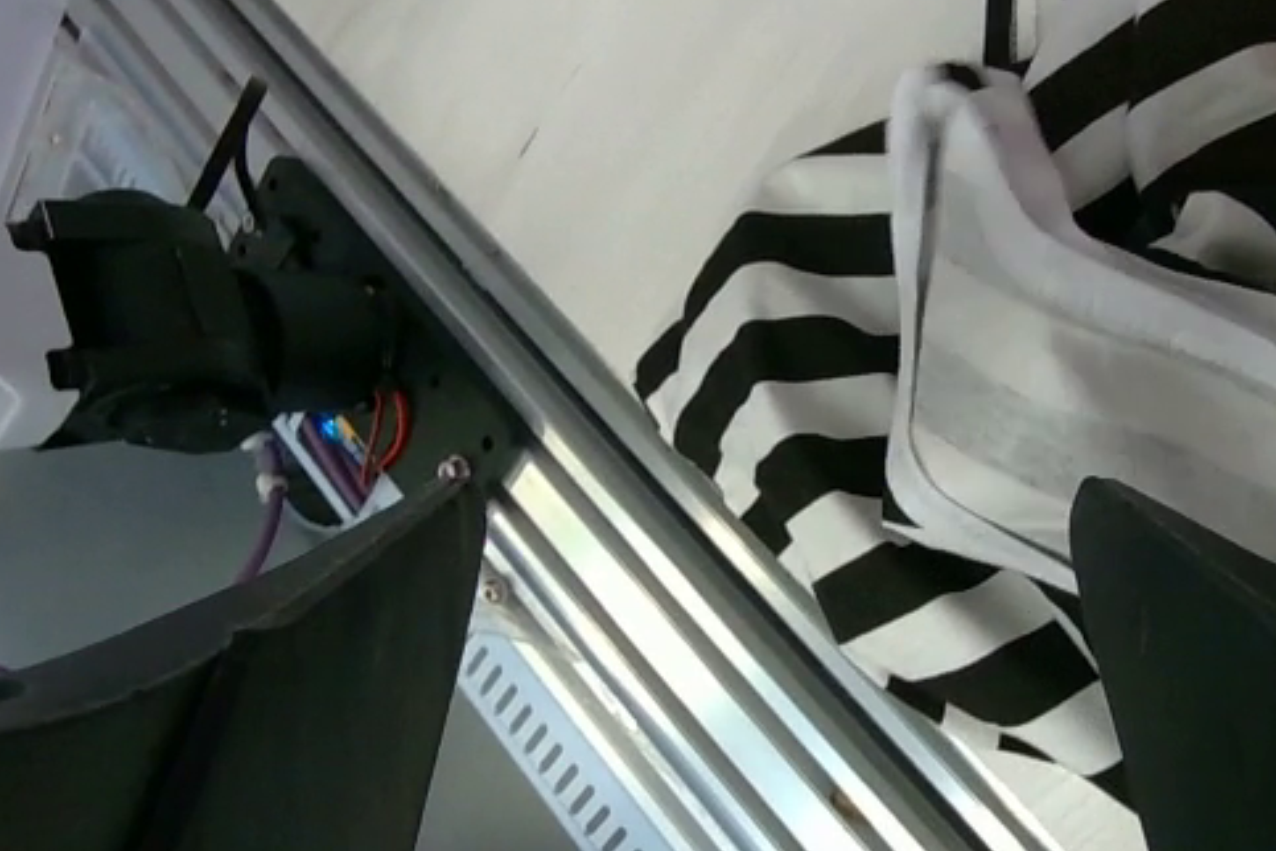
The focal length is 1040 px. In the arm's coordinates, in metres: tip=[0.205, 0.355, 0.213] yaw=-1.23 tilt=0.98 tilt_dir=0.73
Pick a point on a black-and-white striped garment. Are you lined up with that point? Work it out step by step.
Black-and-white striped garment: at (1248, 67)
Where the gripper would land if lowered vertically: (1003, 454)
Error right in the picture: about 0.050 m
Error up in the picture: about 0.095 m
Picture right, in the arm's axes = (cos(yaw), sin(yaw)) = (cos(-1.23), sin(-1.23)) = (0.334, -0.942)
Picture up, in the arm's axes = (-sin(yaw), cos(yaw)) = (0.942, 0.334)
Move = error right * picture right + error up * picture up = 0.050 * (0.334, -0.942) + 0.095 * (0.942, 0.334) = (0.106, -0.015) m
New position = tip + move = (0.205, 0.355) + (0.106, -0.015) = (0.311, 0.340) m
Distance to move = sqrt(0.106^2 + (-0.015)^2) = 0.107 m
Lined up (within 0.02 m)? 0.107 >= 0.02, so no
